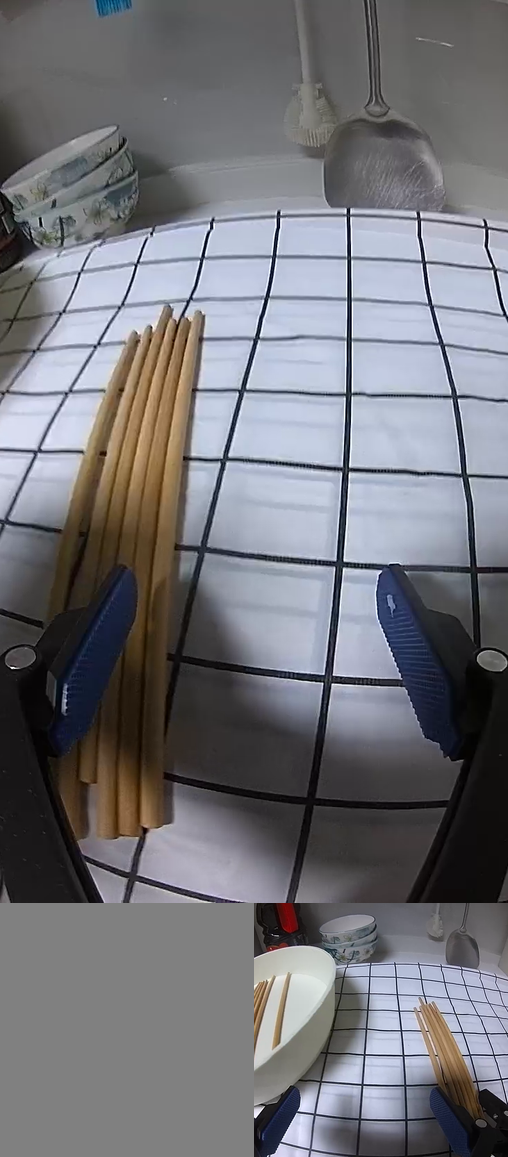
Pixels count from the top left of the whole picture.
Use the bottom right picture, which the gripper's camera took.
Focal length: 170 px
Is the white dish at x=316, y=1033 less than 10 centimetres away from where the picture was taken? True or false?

False

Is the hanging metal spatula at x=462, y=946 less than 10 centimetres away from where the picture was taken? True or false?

False

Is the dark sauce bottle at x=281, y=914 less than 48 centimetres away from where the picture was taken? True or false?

True

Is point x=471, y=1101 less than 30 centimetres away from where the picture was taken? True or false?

True

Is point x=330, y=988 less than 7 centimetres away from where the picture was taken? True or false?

False

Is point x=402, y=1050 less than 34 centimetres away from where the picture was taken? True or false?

True

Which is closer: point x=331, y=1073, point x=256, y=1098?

Point x=256, y=1098.

